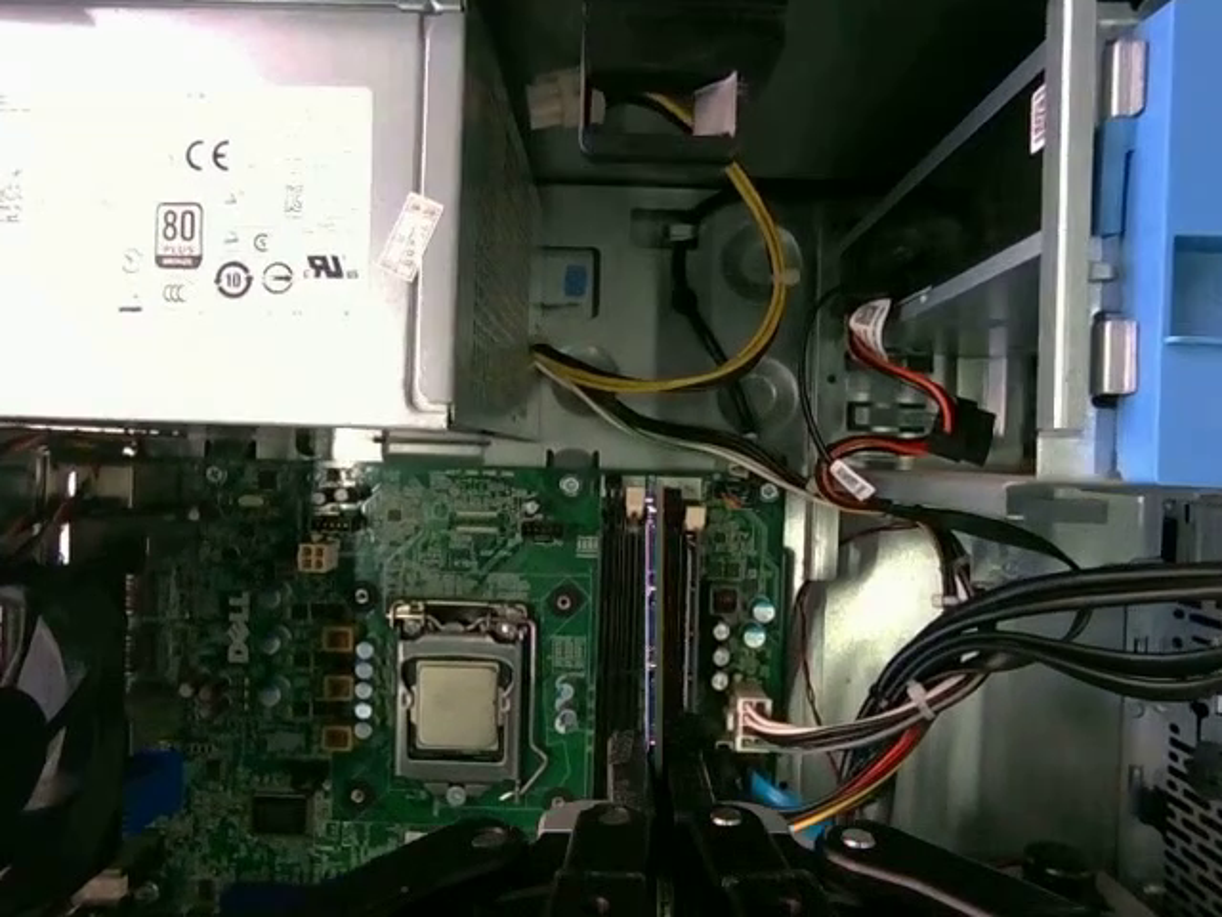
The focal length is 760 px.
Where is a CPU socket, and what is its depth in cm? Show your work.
Position in the image: (461, 648)
Endpoints: (460, 604), (460, 784)
Size in pixels = 784 - 604 = 180 px
True size ≈ 6.5 cm
Depth = focal length × true size / size in pixels = 760 × 6.5 / 180 = 27.4 cm
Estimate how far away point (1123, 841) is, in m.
0.297
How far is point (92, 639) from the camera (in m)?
0.219
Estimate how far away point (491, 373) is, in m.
0.180
